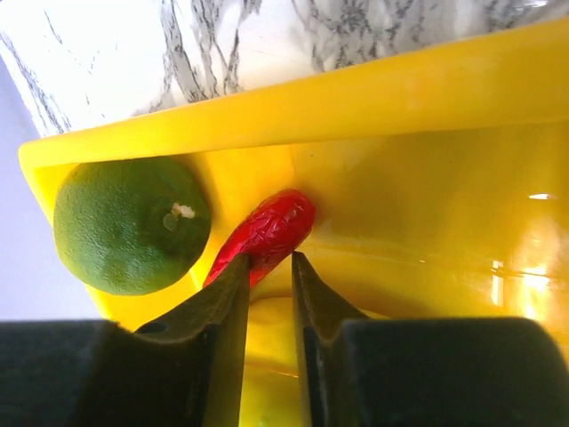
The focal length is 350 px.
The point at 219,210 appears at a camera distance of 19.2 centimetres.
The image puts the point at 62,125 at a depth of 26.9 centimetres.
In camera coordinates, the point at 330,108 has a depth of 6.1 centimetres.
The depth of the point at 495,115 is 4.7 centimetres.
